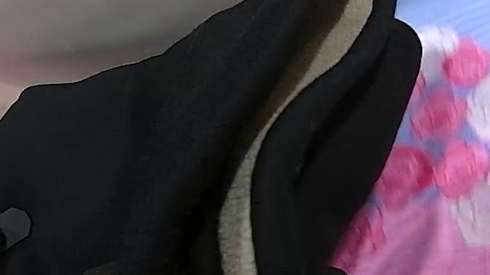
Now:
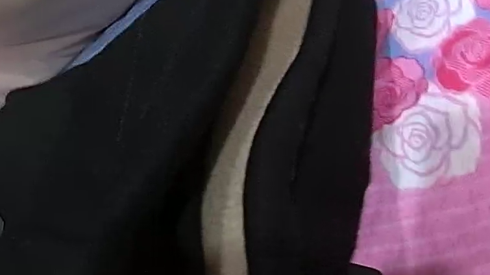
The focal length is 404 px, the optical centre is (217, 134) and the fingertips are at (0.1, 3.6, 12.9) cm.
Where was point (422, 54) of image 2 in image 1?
out of view
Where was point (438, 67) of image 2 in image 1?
out of view
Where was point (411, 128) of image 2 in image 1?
[480, 199]
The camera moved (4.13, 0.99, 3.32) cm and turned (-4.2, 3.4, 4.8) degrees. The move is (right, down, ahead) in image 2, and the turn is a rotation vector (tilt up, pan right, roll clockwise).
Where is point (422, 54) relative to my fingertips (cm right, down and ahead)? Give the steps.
Match in image 1: out of view, so can't triangulate
Estimated depth ≈ 11.7 cm
Right of the camera ≈ 6.7 cm
Down from the camera ≈ -2.6 cm
From the fingertips = (right, down, depth) − fingertips = (6.7, -2.6, 11.7) − (0.1, 3.6, 12.9) = (6.6, -6.2, -1.2) cm
Between the fingers? no
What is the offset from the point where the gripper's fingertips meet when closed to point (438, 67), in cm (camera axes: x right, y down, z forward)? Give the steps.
Match in image 1: out of view, so can't triangulate
Estimated depth ≈ 11.1 cm
Right of the camera ≈ 6.9 cm
Down from the camera ≈ -2.1 cm
From the fingertips = (right, down, depth) − fingertips = (6.9, -2.1, 11.1) − (0.1, 3.6, 12.9) = (6.8, -5.7, -1.8) cm
Between the fingers? no
